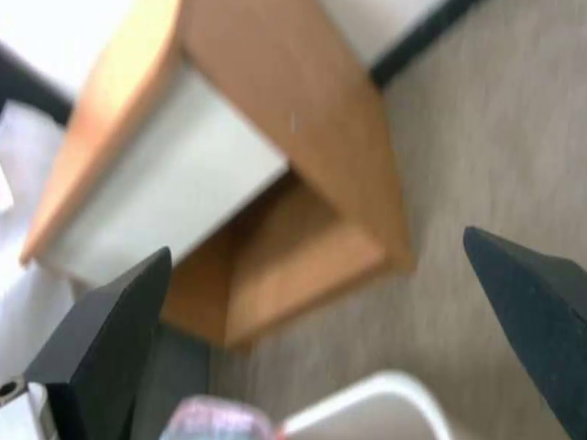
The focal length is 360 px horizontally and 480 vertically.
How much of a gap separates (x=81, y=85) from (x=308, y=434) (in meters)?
0.71

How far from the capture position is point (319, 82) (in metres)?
0.52

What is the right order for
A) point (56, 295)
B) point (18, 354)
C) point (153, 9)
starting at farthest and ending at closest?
1. point (56, 295)
2. point (18, 354)
3. point (153, 9)

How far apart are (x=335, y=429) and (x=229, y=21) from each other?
0.32 meters

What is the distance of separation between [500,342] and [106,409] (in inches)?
19.58

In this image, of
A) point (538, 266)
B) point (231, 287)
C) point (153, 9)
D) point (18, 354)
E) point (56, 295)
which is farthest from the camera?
point (231, 287)

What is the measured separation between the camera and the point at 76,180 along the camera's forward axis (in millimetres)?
397

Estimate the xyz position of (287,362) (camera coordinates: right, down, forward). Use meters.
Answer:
(-0.011, 0.203, 0.694)

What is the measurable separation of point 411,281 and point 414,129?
22.5 cm

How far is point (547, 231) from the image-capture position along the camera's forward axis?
1.538 feet

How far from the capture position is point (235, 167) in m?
0.41

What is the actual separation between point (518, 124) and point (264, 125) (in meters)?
0.40

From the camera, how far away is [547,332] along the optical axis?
0.09 m

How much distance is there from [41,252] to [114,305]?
1.588ft

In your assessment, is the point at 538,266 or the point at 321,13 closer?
the point at 538,266

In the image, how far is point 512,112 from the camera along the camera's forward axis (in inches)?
21.87

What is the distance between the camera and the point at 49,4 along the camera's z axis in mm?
633

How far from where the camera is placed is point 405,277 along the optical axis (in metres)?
0.59

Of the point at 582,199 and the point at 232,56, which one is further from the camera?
the point at 582,199

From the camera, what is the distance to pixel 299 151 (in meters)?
0.41

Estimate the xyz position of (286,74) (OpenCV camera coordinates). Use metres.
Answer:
(-0.008, -0.134, 0.447)

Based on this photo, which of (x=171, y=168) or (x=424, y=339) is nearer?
(x=171, y=168)

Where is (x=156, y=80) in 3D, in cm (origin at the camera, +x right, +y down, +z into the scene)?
(-11.7, -9.0, 30.8)
